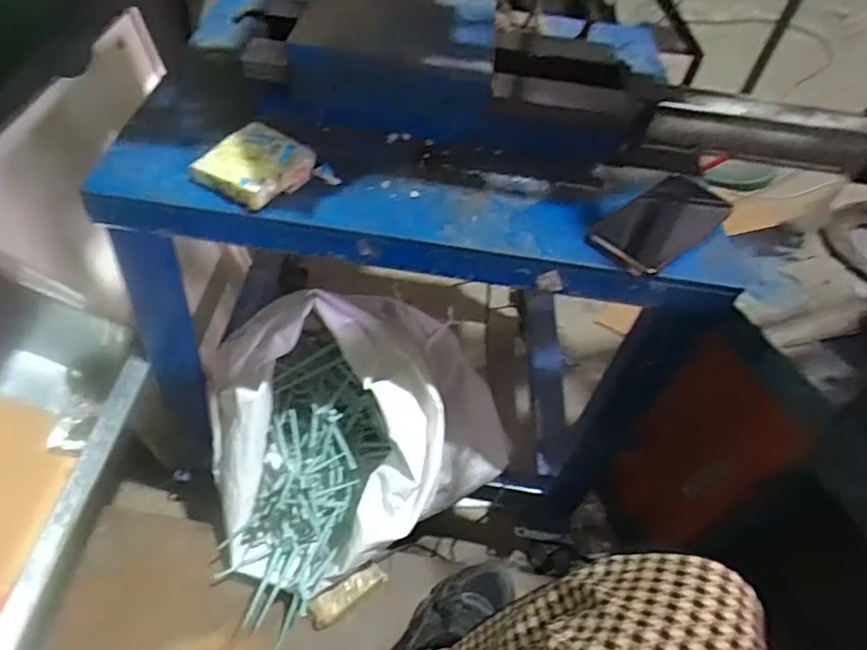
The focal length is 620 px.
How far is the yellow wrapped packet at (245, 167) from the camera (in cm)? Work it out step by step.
Edge pixels: (189, 172), (315, 155)
True size ≈ 12.8 cm
Apparent size = √((315 − 189)² + (172 − 155)²) = 127 px
Depth = focal length × true size ÷ apparent size = 620 × 12.8 ÷ 127 = 62.5 cm
